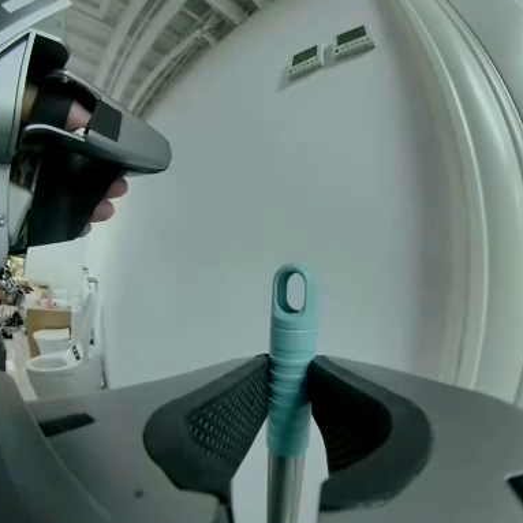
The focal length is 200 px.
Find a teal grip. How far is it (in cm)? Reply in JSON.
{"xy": [292, 328], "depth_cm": 9.7}
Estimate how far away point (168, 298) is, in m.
0.550
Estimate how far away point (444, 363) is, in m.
0.176
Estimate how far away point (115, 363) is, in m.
0.962
